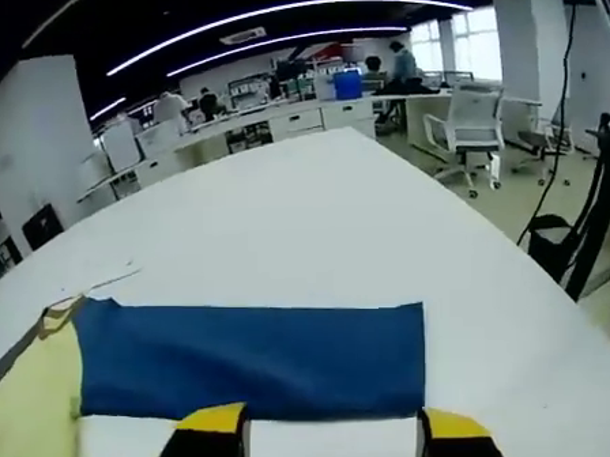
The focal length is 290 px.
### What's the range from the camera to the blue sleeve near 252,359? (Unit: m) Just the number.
0.20

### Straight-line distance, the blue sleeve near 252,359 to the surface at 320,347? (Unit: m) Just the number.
0.05

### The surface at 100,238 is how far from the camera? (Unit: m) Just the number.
0.62

